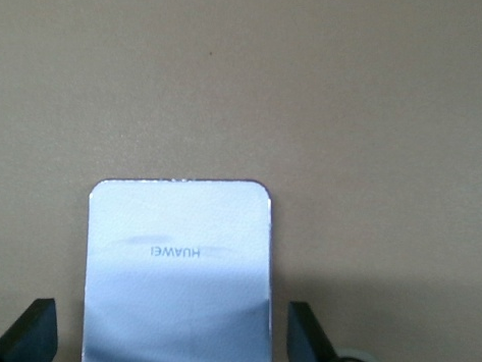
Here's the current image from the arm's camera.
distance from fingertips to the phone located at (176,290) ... 1.3 cm
